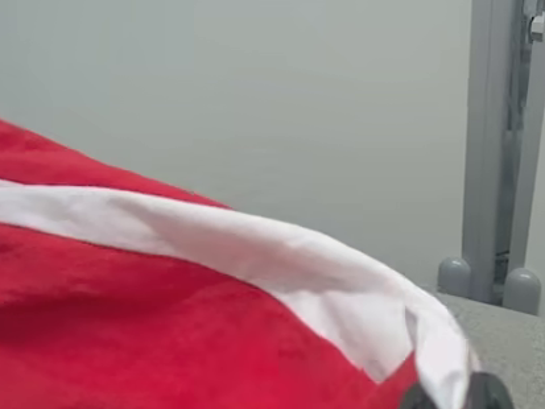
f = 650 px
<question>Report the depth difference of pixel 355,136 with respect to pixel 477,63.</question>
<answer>~10.3 cm</answer>
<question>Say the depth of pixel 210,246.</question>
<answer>~19.3 cm</answer>
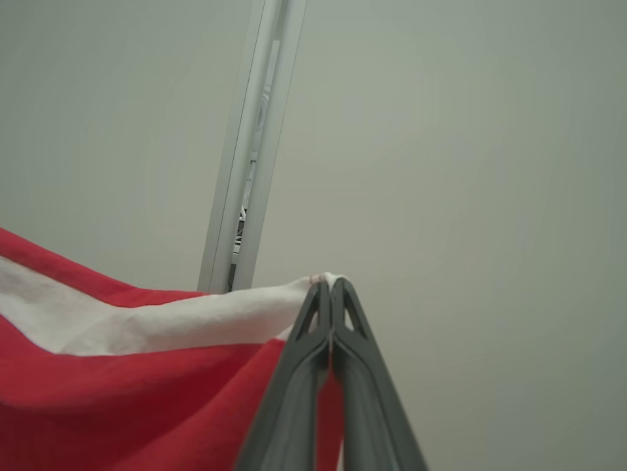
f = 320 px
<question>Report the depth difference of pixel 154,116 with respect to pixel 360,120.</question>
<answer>~8.2 cm</answer>
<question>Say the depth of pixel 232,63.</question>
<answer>~49.5 cm</answer>
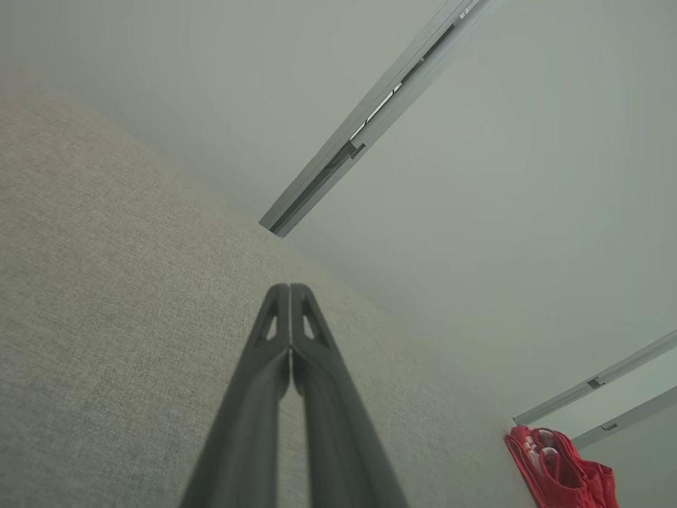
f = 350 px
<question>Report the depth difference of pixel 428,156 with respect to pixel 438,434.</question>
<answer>~35.4 cm</answer>
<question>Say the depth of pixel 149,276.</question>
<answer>~21.9 cm</answer>
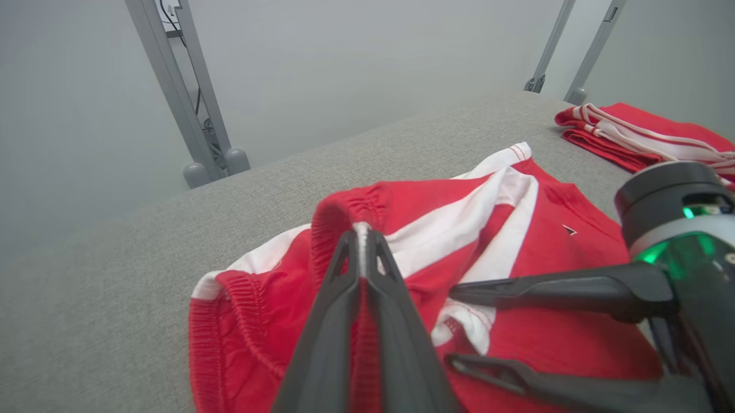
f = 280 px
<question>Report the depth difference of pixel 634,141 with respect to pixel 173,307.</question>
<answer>~11.4 cm</answer>
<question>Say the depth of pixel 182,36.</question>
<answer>~38.9 cm</answer>
